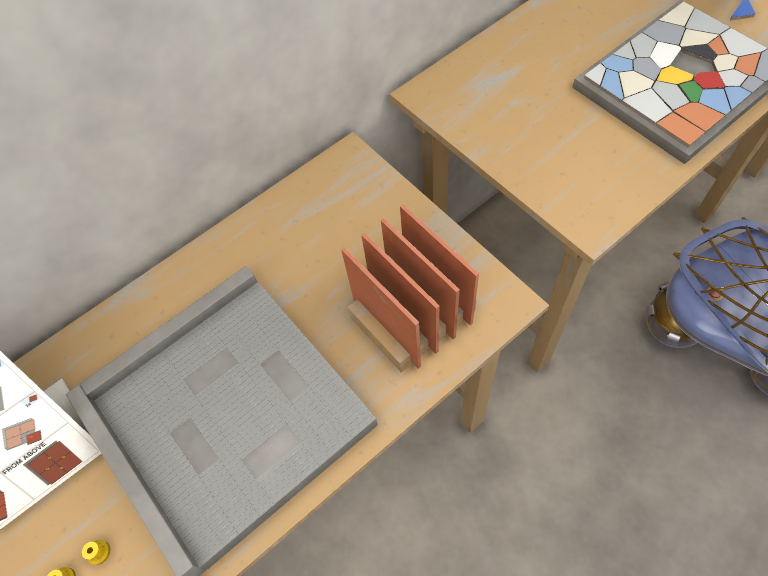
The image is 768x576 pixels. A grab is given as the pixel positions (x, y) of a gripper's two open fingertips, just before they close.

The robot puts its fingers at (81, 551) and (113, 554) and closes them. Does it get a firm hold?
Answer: Yes

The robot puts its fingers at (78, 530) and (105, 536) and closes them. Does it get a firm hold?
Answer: No

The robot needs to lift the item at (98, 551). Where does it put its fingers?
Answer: [[93, 568], [104, 537]]

